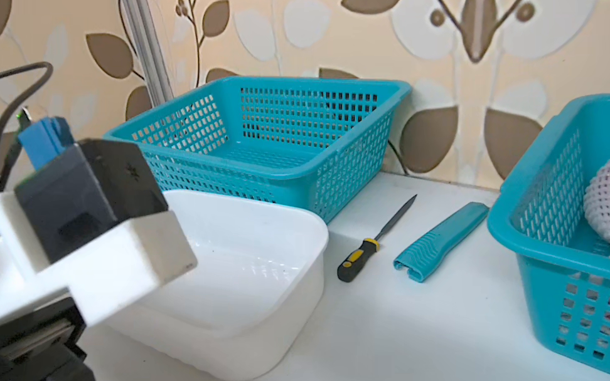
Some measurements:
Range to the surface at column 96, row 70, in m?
0.766 metres

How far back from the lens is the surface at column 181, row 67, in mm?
807 millimetres

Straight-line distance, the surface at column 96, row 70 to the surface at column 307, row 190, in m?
0.564 metres

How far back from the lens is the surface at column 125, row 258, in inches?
4.6 inches

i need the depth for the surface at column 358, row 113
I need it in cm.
59.6 centimetres

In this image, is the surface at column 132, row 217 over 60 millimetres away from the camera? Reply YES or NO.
YES

